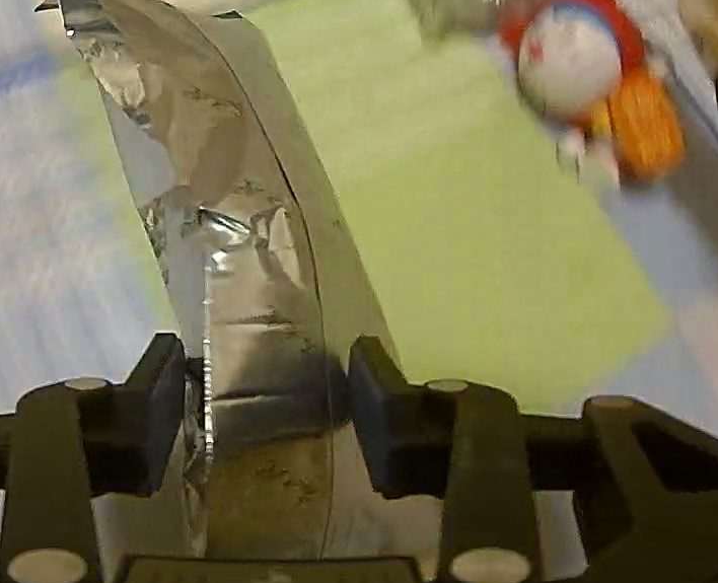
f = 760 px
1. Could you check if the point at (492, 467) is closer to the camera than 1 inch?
No.
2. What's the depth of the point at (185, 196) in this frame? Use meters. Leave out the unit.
0.127
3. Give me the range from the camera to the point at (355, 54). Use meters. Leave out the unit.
0.255
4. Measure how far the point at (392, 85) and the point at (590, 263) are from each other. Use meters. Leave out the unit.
0.090
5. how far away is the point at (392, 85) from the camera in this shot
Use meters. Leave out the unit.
0.253
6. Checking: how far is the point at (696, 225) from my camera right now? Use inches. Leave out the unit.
10.2
